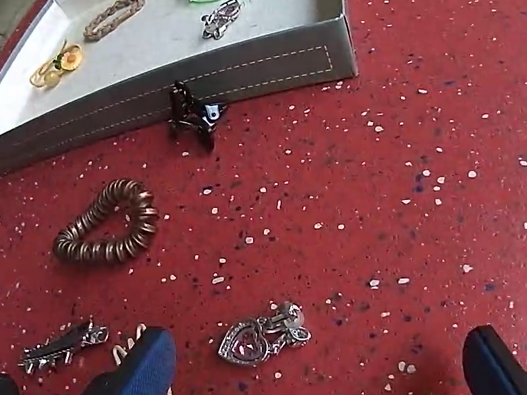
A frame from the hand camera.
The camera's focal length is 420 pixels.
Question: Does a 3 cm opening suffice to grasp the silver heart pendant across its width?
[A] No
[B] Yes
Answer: [B]

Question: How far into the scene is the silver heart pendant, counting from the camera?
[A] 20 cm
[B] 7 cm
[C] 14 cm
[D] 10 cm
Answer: [C]

